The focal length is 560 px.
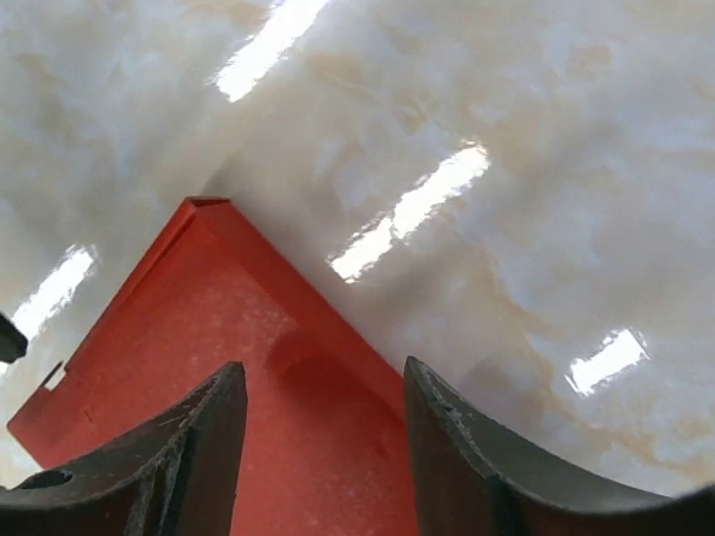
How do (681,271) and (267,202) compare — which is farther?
(267,202)

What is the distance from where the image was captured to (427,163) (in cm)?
16.6

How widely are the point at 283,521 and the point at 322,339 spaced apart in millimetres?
57

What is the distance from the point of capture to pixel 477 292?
0.167 m

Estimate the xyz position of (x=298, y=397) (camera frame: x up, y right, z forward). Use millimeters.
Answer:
(-37, -17, 157)

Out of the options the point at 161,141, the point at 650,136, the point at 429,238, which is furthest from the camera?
the point at 161,141

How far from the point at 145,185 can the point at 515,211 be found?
12.6cm

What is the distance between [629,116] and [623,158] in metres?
0.011

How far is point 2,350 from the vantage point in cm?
17.7

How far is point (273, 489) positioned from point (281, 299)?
5.7cm

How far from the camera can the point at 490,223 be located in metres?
0.164

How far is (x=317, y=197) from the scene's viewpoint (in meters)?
0.178

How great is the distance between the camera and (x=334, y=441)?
0.511 feet

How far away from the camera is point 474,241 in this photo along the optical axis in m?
0.166

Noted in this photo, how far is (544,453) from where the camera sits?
8.8 centimetres

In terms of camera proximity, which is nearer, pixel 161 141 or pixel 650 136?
pixel 650 136

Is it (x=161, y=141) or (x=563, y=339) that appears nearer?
(x=563, y=339)

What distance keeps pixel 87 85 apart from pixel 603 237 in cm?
17.8

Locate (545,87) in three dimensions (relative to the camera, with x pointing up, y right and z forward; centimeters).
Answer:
(4.9, 5.1, 15.5)

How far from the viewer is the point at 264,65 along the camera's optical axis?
17.7cm

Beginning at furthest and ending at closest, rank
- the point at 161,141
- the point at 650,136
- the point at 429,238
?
1. the point at 161,141
2. the point at 429,238
3. the point at 650,136

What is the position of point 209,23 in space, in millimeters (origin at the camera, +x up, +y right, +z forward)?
(78, -48, 180)

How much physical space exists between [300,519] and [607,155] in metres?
0.135
